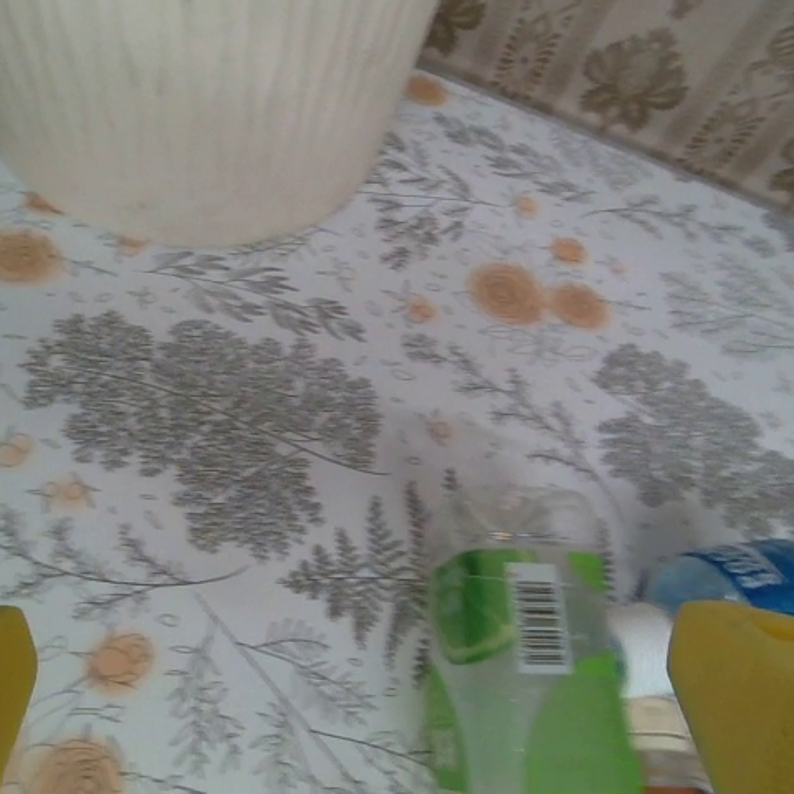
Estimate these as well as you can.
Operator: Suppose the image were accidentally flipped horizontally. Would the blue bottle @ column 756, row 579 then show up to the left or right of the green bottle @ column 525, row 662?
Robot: left
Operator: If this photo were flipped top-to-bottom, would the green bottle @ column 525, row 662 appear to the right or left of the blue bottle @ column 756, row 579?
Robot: left
